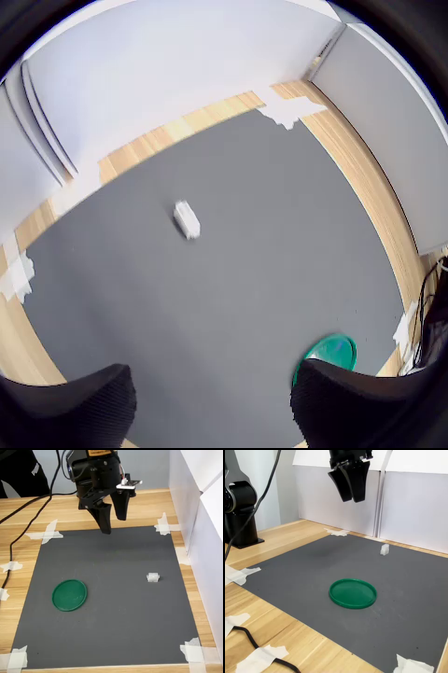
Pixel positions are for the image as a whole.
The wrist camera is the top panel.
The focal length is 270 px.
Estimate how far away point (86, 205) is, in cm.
22.2
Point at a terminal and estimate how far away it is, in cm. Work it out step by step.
Location: (187, 220)
Edge pixels: (176, 201), (196, 238)
Size in the image = sqrt((196 - 176)**2 + (238 - 201)**2) = 42 px
True size ~ 3.3 cm
Depth = focal length * true size / size in the image = 270 * 3.3 / 42 = 21.2 cm
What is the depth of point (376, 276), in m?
0.251
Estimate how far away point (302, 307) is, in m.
0.229
